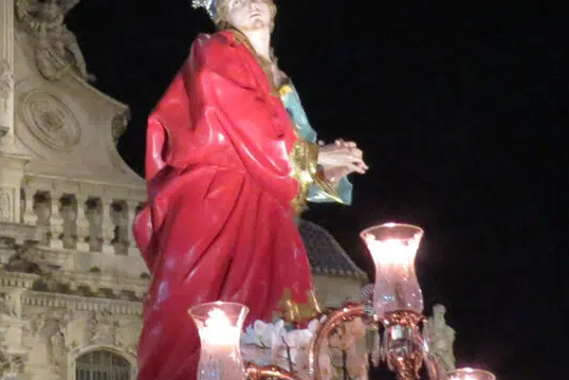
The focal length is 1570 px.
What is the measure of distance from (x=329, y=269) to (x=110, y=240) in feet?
10.3

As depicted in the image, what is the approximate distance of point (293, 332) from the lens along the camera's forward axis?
6614 mm

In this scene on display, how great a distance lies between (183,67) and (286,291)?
1482 mm

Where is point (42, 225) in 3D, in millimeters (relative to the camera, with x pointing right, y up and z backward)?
(-3108, -463, -20204)

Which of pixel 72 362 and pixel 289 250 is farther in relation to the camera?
pixel 72 362

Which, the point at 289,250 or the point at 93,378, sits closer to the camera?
the point at 289,250

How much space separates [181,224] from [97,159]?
43.9 ft

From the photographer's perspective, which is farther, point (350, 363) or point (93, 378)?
point (93, 378)

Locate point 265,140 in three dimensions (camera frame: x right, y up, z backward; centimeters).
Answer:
(-10, 26, -817)

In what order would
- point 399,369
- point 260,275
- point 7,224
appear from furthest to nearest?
1. point 7,224
2. point 260,275
3. point 399,369

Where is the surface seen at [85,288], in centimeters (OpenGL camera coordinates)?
(-254, -125, -1997)

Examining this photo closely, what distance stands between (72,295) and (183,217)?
40.3 ft

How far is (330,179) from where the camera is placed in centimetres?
873

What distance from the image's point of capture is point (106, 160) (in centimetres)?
2118

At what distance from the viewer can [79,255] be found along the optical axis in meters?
20.2

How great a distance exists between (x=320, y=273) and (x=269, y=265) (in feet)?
44.3

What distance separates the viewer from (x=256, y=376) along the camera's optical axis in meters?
5.82

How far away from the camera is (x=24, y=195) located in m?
20.2

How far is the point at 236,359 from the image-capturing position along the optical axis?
5562mm

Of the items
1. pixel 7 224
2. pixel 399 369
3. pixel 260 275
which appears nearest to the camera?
pixel 399 369

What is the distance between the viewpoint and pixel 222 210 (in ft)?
26.1

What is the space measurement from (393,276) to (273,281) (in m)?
2.20

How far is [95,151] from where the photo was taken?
69.7ft
